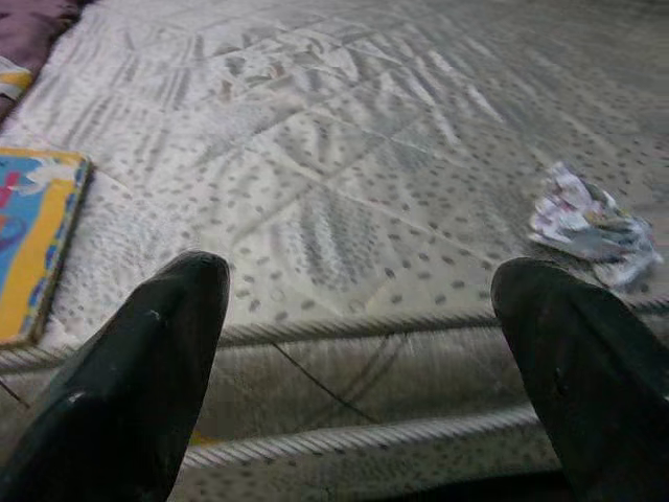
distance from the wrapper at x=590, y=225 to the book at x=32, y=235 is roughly 14.4 in
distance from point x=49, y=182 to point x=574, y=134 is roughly 18.7 in
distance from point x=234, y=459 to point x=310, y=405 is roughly 2.2 in
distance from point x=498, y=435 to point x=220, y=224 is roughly 9.5 in
